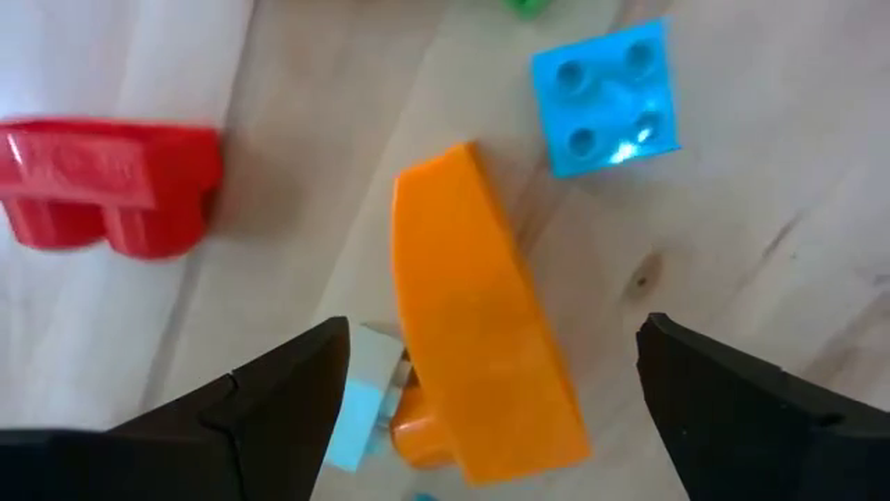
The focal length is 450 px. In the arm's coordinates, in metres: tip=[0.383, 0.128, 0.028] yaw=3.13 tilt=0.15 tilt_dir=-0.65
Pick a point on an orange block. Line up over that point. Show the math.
Orange block: at (490, 415)
Spot straight below the gripper: (491, 317)
Error right in the picture: about 0.000 m
Error up in the picture: about -0.030 m
Picture right, in the arm's axes = (cos(yaw), sin(yaw)) = (cos(3.13), sin(3.13)) = (-1.000, 0.012)
Picture up, in the arm's axes = (-sin(yaw), cos(yaw)) = (-0.012, -1.000)
Move = error right * picture right + error up * picture up = 0.000 * (-1.000, 0.012) + (-0.030) * (-0.012, -1.000) = (0.000, 0.030) m
Target = tip + move = (0.383, 0.128) + (0.000, 0.030) = (0.383, 0.158) m
Length of the move = sqrt(0.000^2 + 0.030^2) = 0.030 m
Lined up to begin with (within 0.02 m)? 0.030 >= 0.02, so no
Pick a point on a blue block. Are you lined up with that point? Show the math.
Blue block: at (601, 75)
Spot straight below the gripper: (491, 317)
Error right in the picture: about 0.025 m
Error up in the picture: about 0.060 m
Picture right, in the arm's axes = (cos(yaw), sin(yaw)) = (cos(3.13), sin(3.13)) = (-1.000, 0.012)
Picture up, in the arm's axes = (-sin(yaw), cos(yaw)) = (-0.012, -1.000)
Move = error right * picture right + error up * picture up = 0.025 * (-1.000, 0.012) + 0.060 * (-0.012, -1.000) = (-0.026, -0.060) m
Target = tip + move = (0.383, 0.128) + (-0.026, -0.060) = (0.357, 0.068) m
Length of the move = sqrt((-0.026)^2 + (-0.060)^2) = 0.065 m
Lined up (within 0.02 m)? 0.065 >= 0.02, so no
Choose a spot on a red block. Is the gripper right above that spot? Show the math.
Red block: at (103, 180)
Spot straight below the gripper: (491, 317)
Error right in the picture: about -0.106 m
Error up in the picture: about 0.035 m
Picture right, in the arm's axes = (cos(yaw), sin(yaw)) = (cos(3.13), sin(3.13)) = (-1.000, 0.012)
Picture up, in the arm's axes = (-sin(yaw), cos(yaw)) = (-0.012, -1.000)
Move = error right * picture right + error up * picture up = -0.106 * (-1.000, 0.012) + 0.035 * (-0.012, -1.000) = (0.106, -0.036) m
Target = tip + move = (0.383, 0.128) + (0.106, -0.036) = (0.489, 0.092) m
Length of the move = sqrt(0.106^2 + (-0.036)^2) = 0.112 m
Lined up (within 0.02 m)? 0.112 >= 0.02, so no
